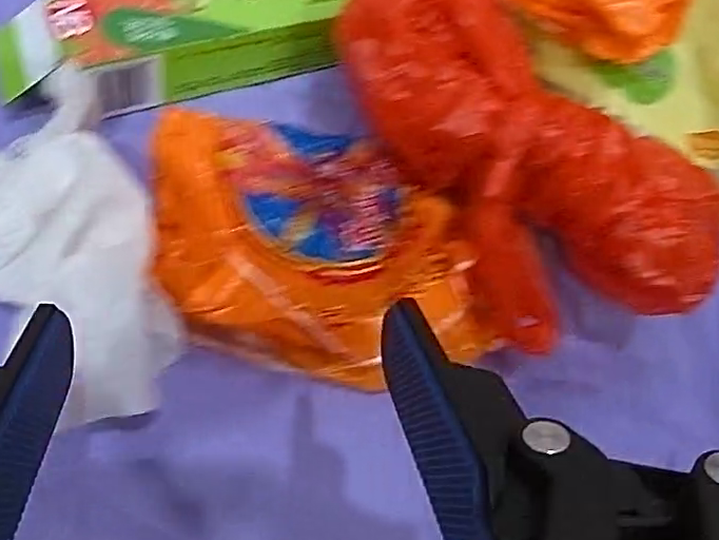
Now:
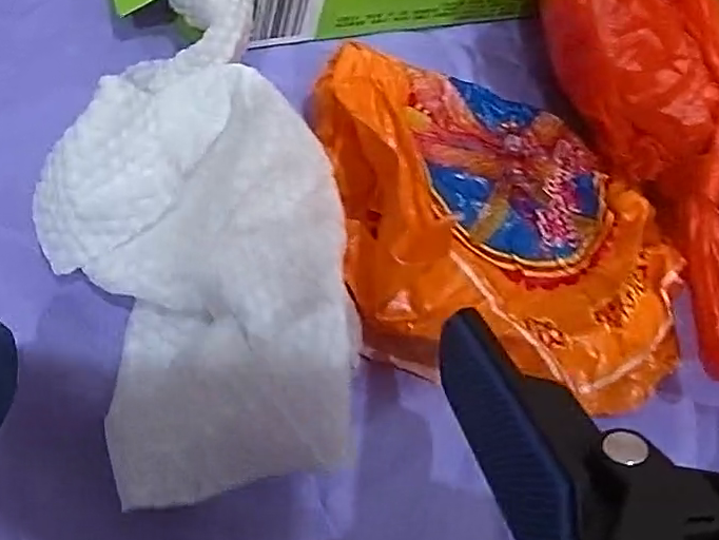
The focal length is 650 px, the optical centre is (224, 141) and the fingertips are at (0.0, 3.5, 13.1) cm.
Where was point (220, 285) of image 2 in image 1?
[66, 290]
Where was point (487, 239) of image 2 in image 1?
[290, 249]
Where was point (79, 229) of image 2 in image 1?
out of view
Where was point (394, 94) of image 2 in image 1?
[205, 143]
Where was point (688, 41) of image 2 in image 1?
[460, 65]
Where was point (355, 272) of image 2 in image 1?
[172, 277]
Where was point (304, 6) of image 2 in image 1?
[145, 80]
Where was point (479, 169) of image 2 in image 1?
[290, 193]
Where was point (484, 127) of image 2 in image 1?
[300, 158]
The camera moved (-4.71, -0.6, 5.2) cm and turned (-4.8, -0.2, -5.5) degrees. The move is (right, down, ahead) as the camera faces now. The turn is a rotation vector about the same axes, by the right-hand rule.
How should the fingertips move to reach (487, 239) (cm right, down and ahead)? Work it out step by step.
Same point in image 1: (290, 249)
Lens distortion: too large to triangulate
Depth ≈ 15.4 cm
Right of the camera ≈ 6.7 cm
Down from the camera ≈ 2.5 cm
From the fingertips = (right, down, depth) − fingertips = (6.7, 2.5, 15.4) − (0.0, 3.5, 13.1) = (6.7, -1.0, 2.3) cm
Between the fingers? no
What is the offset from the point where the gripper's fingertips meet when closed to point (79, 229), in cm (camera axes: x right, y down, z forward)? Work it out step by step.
Same point in image 1: out of view, so can't triangulate
Depth ≈ 13.6 cm
Right of the camera = (x − centre x) × depth / focal length = (79 − 224) × 13.6 / 650 = -3.0 cm
Down from the camera = (y − centre y) × depth / focal length = (229 − 141) × 13.6 / 650 = 1.8 cm
From the fingertips = (right, down, depth) − fingertips = (-3.0, 1.8, 13.6) − (0.0, 3.5, 13.1) = (-3.0, -1.7, 0.5) cm
Between the fingers? maybe
